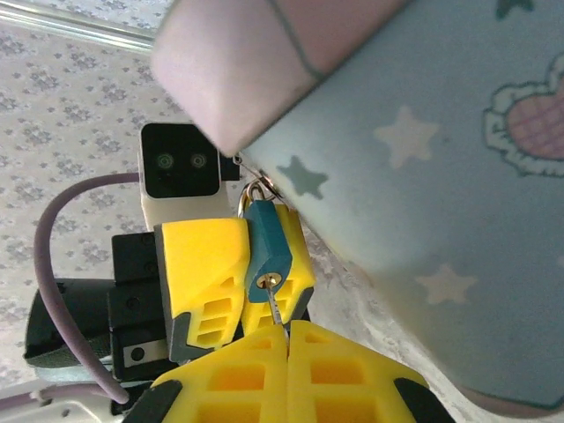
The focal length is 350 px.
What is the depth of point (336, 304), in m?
0.336
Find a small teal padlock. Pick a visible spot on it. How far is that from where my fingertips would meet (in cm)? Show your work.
Where the fingertips would meet: pixel (287, 342), depth ~ 9.3 cm
Small teal padlock: pixel (270, 256), depth ~ 9.9 cm
Forward = object depth - fingertip depth = 9.9 - 9.3 = 0.6 cm
Right of the fingertips ~ -0.5 cm
Down from the fingertips ~ -2.3 cm
Straight-line distance = sqrt(forward**2 + right**2 + down**2) = sqrt(0.6**2 + (-0.5)**2 + (-2.3)**2) = 2.4 cm
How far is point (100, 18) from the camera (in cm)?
70.5
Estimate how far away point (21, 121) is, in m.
0.677
